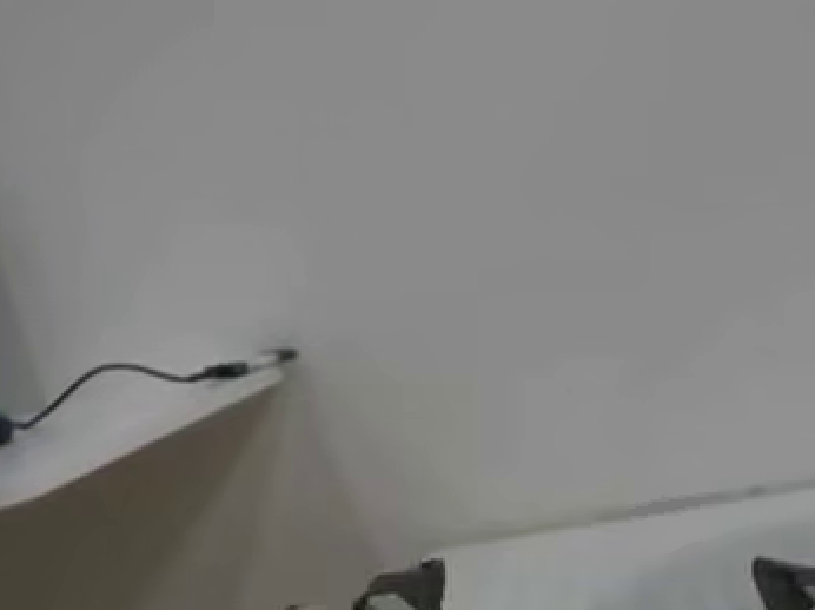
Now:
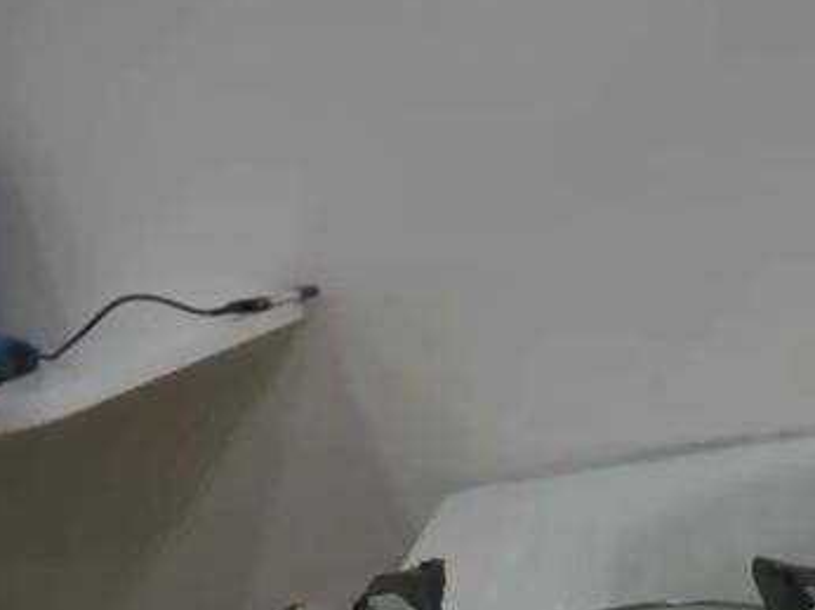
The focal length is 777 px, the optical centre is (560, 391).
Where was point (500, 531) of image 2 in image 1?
[478, 595]
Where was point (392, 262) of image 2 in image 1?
[369, 326]
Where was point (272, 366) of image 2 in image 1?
[249, 430]
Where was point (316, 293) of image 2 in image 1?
[294, 356]
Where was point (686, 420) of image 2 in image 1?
[662, 478]
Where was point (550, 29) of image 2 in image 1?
[523, 101]
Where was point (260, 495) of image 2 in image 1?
[237, 558]
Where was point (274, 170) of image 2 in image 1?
[253, 237]
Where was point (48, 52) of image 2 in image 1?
[29, 123]
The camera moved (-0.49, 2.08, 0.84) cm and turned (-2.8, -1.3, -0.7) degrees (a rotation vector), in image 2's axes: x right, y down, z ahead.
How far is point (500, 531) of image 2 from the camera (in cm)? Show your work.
Match in image 1: (478, 595)
Lens distortion: small
Corrected for the turn = (478, 595) rotated by (2.8, 1.3, 0.7) degrees = (494, 554)
Parallax in y = 554 - 531 = 23 px
Pixels from centre = 554 - 391 = 163 px
Depth = (focal length · move down - pixels from centre · move ahead) / parallax = (777 · 2.08 - 163 · 0.84) / 23 = (1616.16 - 136.92) / 23 = 1479.24 / 23 = 64.3 cm
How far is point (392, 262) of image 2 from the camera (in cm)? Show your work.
Match in image 1: (369, 326)
Lens distortion: small
Corrected for the turn = (369, 326) rotated by (2.8, 1.3, 0.7) degrees = (388, 286)
Parallax in y = 286 - 262 = 24 px
Pixels from centre = 286 - 391 = -105 px
Depth = (focal length · move down - pixels from centre · move ahead) / parallax = (777 · 2.08 - (-105) · 0.84) / 24 = (1616.16 - (-88.2)) / 24 = 1704.36 / 24 = 71.0 cm
